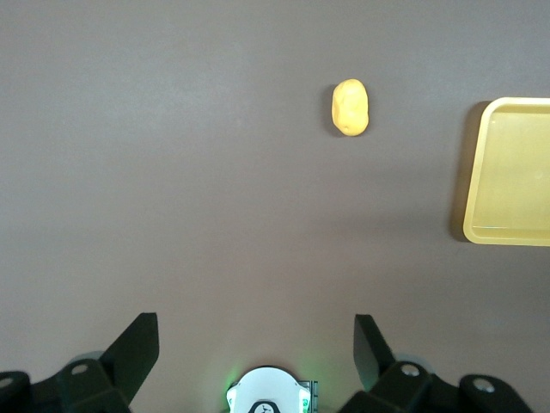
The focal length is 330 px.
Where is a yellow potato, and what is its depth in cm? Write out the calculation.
Pixel: (350, 99)
Edge pixels: (350, 79), (350, 135)
Size in the image = 135 − 79 = 56 px
Physical size ≈ 9.0 cm
Distance from the camera = focal length × physical size / size in the image = 330 × 9.0 / 56 = 53.0 cm
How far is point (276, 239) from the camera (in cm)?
65.7
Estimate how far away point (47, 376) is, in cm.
76.8
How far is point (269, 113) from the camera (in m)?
0.60
